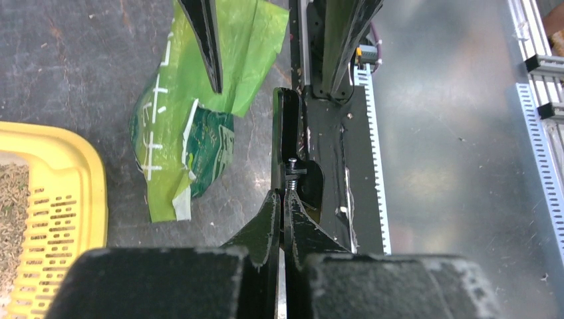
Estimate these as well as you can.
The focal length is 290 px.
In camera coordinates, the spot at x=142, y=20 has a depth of 47.0 cm.
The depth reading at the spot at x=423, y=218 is 47.8 cm.
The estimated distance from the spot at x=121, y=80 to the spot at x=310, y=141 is 30.9 cm.
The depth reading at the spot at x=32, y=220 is 29.4 cm.
